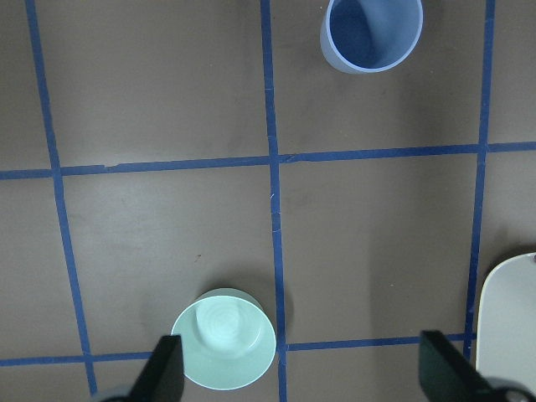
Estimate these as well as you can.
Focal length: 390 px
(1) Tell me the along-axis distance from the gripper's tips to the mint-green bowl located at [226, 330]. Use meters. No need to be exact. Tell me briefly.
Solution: Around 0.31 meters forward.
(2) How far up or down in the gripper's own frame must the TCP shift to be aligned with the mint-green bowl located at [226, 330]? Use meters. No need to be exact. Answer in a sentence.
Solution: It's 0.13 meters down.
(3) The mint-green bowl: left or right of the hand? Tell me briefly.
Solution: Should be left.
